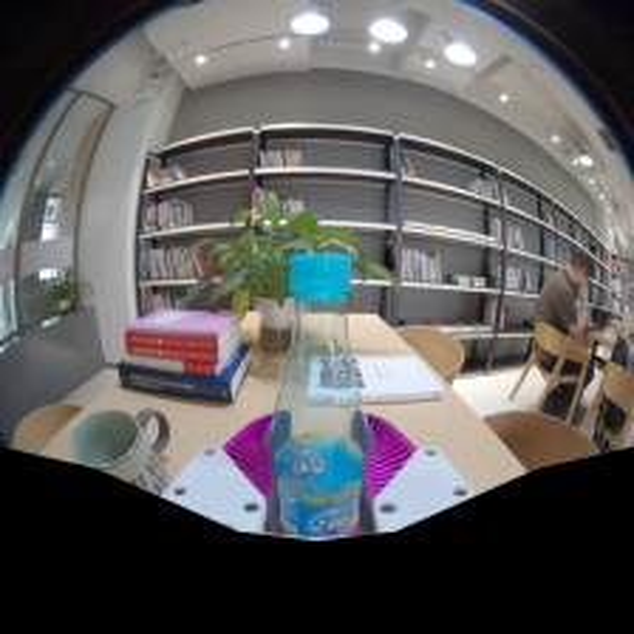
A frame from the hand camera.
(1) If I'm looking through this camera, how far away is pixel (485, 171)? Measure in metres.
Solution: 1.75
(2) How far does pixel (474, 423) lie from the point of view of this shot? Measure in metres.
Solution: 0.31
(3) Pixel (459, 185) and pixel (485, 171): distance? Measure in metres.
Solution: 0.44
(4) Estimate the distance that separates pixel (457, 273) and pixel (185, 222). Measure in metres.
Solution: 2.46
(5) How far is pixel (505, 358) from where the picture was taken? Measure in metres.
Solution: 2.28
